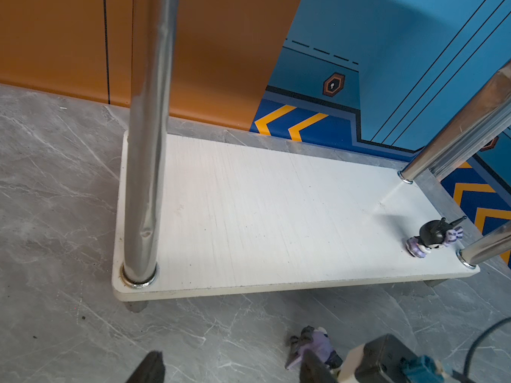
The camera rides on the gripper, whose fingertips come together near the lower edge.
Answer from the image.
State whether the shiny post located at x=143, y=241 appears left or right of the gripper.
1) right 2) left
2
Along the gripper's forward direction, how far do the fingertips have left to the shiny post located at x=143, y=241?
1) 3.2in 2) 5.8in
1
